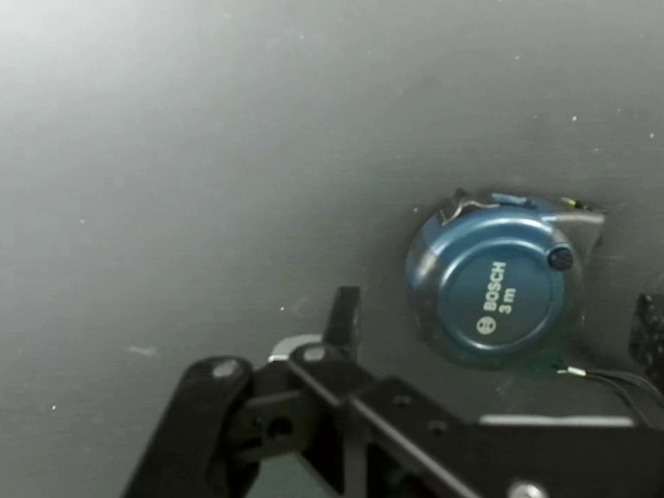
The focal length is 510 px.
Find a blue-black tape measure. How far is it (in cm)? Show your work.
Pixel: (501, 247)
Endpoints: (409, 252), (580, 299)
Size in the image = √((580 - 409)² + (299 - 252)²) = 177 px
True size ≈ 6.1 cm
Distance from the camera = focal length · true size / size in the image = 510 · 6.1 / 177 = 17.6 cm
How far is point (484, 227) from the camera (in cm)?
16.3
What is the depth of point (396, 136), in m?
0.184
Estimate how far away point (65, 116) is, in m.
0.182
